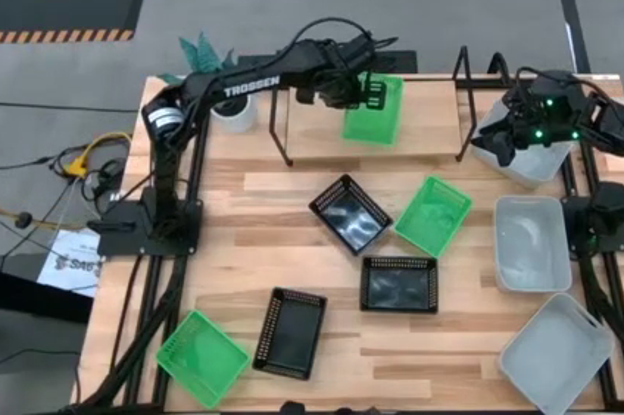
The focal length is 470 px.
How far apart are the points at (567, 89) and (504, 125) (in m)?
0.193
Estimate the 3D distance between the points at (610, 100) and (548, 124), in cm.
10.2
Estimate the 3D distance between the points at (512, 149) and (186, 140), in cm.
53.9
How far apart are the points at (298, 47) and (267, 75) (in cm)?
7.7
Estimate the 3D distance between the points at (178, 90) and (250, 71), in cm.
11.7
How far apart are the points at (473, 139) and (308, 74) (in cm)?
33.4
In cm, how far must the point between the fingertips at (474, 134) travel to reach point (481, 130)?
2.4
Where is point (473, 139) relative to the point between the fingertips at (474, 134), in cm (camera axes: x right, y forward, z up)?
-0.9, -3.1, -0.9
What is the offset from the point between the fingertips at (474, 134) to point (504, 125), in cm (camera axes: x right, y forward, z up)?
5.5, -1.1, 1.7
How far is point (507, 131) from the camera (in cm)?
80.6
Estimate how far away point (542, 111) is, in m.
0.830
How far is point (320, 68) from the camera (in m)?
0.776
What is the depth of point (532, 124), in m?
0.821
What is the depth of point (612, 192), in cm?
89.2
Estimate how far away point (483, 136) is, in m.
0.865
